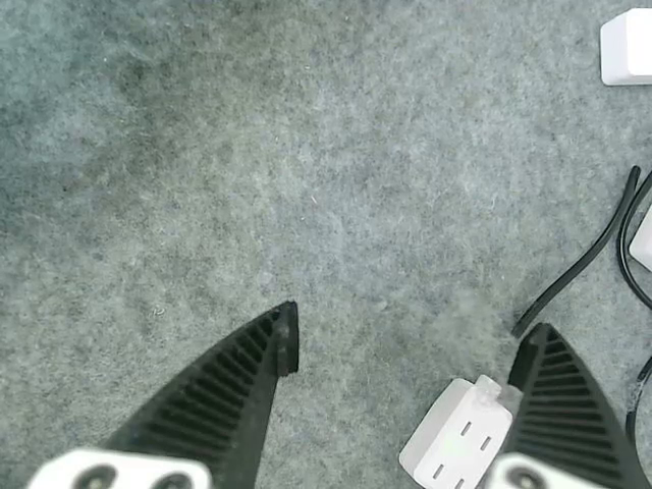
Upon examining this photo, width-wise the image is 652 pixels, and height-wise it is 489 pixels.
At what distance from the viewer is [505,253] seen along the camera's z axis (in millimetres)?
223

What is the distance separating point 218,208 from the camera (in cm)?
19.8

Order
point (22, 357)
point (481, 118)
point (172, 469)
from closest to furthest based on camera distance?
point (172, 469) → point (22, 357) → point (481, 118)

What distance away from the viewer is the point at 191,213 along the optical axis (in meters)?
0.196

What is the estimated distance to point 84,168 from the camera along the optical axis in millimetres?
188

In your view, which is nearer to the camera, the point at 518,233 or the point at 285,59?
the point at 285,59

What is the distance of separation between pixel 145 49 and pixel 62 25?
1.28 inches

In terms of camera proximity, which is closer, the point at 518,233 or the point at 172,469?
the point at 172,469

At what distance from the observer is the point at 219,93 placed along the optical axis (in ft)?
0.643

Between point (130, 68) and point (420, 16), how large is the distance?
128 millimetres

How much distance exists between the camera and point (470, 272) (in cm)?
22.0

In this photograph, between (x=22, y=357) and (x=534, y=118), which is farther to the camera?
(x=534, y=118)

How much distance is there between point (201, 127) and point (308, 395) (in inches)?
5.01

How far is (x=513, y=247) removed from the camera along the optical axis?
22.3cm

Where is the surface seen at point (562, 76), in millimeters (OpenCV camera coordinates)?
(110, -82, 224)

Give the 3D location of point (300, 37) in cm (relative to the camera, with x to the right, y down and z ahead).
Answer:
(-1.6, -9.0, 20.1)

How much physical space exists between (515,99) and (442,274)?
9.1 centimetres

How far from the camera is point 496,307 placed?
0.732 feet

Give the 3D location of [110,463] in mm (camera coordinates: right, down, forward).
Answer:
(-35, 34, 71)

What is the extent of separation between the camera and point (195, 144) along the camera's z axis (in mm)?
195

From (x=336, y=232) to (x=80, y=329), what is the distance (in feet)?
0.376

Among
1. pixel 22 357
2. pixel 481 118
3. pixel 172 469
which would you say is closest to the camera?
pixel 172 469

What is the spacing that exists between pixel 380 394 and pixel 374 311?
40mm
